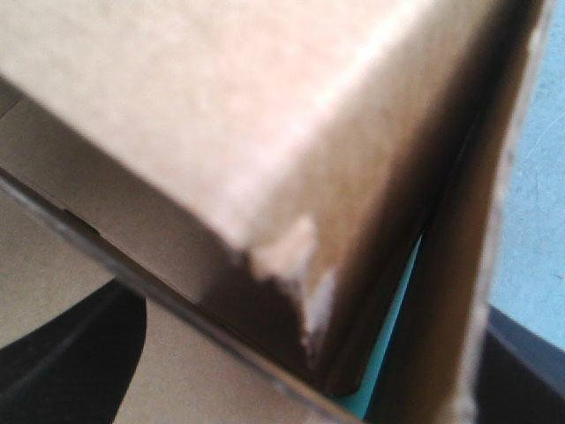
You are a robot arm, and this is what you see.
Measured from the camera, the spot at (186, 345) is 23.1 cm away.
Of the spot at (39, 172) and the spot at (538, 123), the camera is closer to the spot at (538, 123).
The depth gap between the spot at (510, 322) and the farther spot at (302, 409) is 11.8 cm.
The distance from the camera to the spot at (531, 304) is 21.5 cm.
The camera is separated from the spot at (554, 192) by 23.2 cm.
